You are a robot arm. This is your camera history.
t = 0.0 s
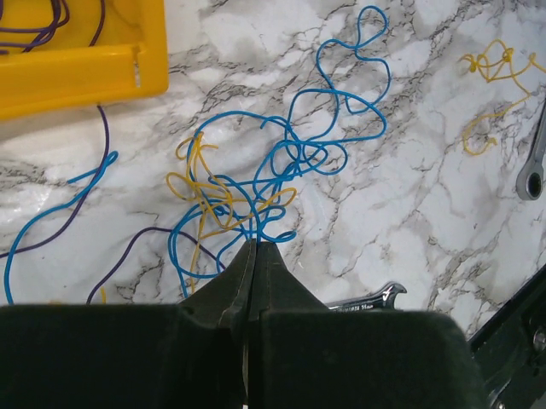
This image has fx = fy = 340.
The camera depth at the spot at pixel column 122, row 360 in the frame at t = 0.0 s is 3.1 centimetres.
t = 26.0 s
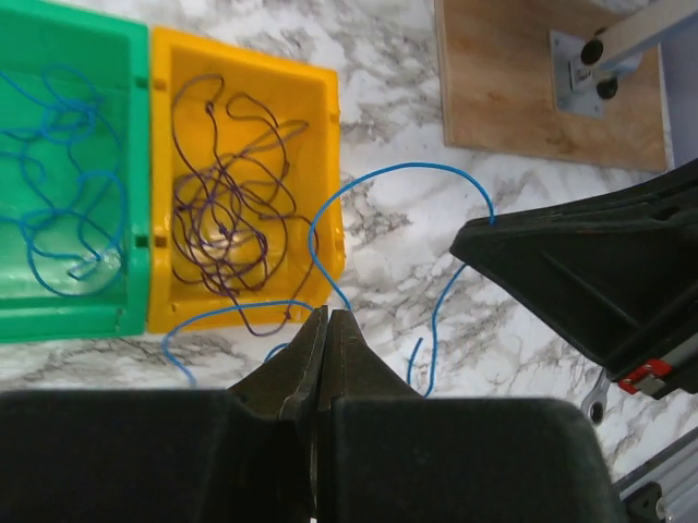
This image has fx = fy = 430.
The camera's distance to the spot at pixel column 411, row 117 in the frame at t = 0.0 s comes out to 30.3 centimetres.
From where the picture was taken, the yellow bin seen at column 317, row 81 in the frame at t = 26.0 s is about 29.2 centimetres away.
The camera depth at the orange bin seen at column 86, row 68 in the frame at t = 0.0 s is 14.8 centimetres.
